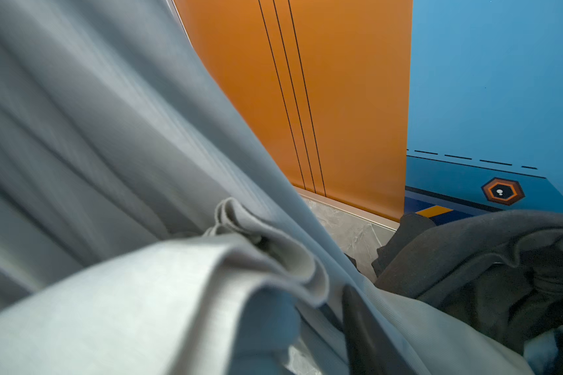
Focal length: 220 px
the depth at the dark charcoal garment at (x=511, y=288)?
0.227 m
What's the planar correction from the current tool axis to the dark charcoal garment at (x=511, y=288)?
0.224 m to the right / 0.115 m down
